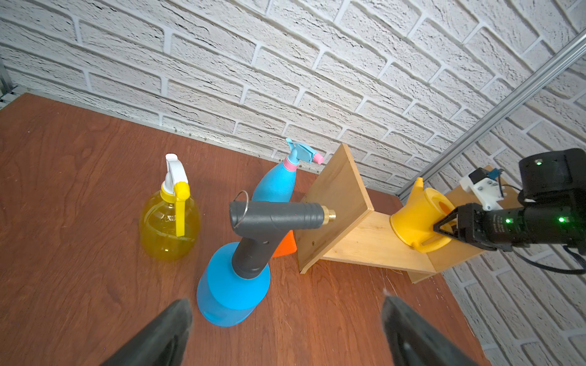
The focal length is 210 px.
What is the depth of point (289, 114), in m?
0.569
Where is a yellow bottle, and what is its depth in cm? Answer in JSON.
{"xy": [169, 217], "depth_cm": 28.9}
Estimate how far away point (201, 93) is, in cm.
50.0
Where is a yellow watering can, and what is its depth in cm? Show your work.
Pixel: (428, 206)
Endpoints: (409, 244), (443, 195)
Size in pixels = sqrt((443 - 409)^2 + (244 - 195)^2) = 60 px
True size: about 14.0 cm
Depth = focal length * true size / size in pixels = 210 * 14.0 / 60 = 49.0 cm
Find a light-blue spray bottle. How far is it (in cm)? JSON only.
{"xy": [275, 187], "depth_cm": 43.3}
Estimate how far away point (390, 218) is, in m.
0.556
